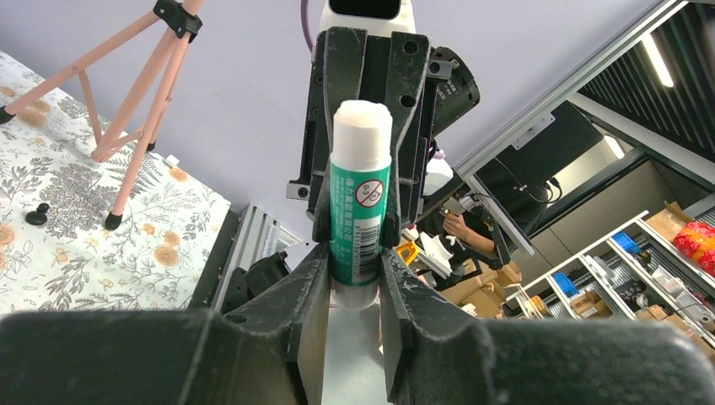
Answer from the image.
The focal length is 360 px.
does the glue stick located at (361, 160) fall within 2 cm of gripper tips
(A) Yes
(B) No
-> (B)
